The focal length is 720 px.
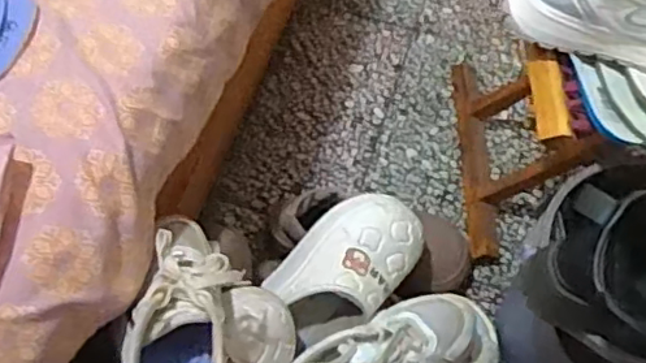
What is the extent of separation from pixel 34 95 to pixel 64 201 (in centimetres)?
10.2

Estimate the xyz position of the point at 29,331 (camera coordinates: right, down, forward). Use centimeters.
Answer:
(-22.1, 11.2, 52.8)

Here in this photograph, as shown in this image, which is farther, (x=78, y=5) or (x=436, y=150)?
(x=436, y=150)

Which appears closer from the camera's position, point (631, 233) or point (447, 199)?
point (631, 233)

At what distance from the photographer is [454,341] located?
0.79 m

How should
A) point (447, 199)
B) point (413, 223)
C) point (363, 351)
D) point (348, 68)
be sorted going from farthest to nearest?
1. point (348, 68)
2. point (447, 199)
3. point (413, 223)
4. point (363, 351)

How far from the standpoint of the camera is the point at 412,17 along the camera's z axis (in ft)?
3.97

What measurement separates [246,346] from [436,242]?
0.32m

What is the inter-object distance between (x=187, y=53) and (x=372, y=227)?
0.30 meters

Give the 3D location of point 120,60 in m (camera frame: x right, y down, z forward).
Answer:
(-0.178, -0.106, 0.632)

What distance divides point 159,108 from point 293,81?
511 millimetres

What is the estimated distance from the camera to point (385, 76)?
1142mm

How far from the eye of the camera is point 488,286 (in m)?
0.97

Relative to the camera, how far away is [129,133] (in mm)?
606

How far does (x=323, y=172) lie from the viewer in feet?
3.48

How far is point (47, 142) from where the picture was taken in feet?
1.93

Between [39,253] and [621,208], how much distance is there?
0.46 m

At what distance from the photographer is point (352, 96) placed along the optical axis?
3.680ft

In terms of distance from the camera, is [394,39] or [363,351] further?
[394,39]

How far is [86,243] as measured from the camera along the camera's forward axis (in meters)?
0.57

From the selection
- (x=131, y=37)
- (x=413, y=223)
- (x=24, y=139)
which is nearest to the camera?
(x=24, y=139)

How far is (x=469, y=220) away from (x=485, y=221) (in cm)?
2.1

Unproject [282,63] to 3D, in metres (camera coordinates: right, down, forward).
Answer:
(-0.064, -0.185, 1.142)
